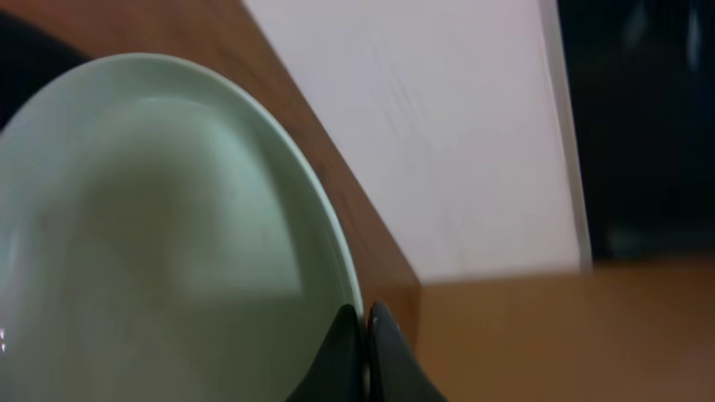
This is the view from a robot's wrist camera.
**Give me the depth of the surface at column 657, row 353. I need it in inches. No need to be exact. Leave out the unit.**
26

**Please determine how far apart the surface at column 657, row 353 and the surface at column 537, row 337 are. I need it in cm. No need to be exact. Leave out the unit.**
19

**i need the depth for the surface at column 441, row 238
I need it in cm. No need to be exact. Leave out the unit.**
82

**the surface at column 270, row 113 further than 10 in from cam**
yes

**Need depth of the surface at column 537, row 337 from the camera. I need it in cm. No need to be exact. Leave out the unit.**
75

